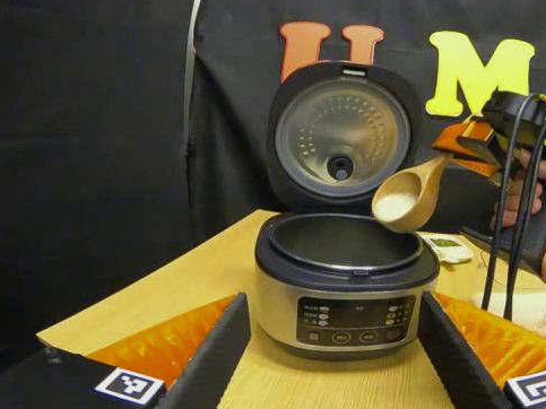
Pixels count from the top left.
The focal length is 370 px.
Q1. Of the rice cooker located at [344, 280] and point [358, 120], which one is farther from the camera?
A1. point [358, 120]

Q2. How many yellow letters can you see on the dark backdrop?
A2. There is one yellow letter.

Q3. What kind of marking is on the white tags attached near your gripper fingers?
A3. They have a black-and-white square pattern, like a fiducial marker.

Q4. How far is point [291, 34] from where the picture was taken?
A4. 1.019 meters

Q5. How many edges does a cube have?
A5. A cube has twelve edges.

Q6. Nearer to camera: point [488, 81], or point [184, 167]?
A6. point [488, 81]

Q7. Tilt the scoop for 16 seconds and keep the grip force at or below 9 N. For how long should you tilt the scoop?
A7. 16 seconds

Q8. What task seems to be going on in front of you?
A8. Pouring from a scoop into a cooker

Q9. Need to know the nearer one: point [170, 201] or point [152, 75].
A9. point [152, 75]

